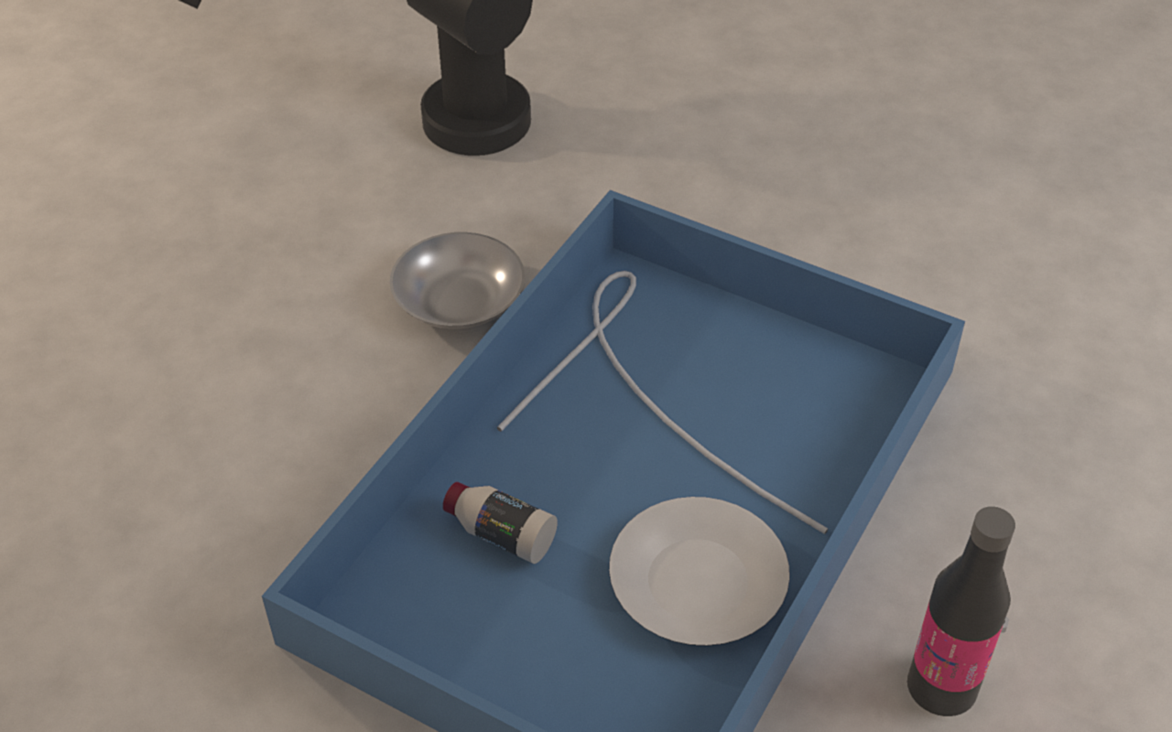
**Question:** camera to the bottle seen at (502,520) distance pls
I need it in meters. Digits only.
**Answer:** 1.36

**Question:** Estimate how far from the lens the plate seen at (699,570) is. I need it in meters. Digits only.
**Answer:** 1.37

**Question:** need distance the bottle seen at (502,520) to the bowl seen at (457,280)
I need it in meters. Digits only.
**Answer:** 0.36

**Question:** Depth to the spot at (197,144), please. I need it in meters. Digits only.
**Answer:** 1.80

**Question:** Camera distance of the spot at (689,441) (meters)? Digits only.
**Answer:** 1.48

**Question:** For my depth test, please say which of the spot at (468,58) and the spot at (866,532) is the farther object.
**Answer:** spot at (468,58)

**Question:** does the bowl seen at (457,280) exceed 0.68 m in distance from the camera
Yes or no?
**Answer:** yes

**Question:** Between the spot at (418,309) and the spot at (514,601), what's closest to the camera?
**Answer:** spot at (514,601)

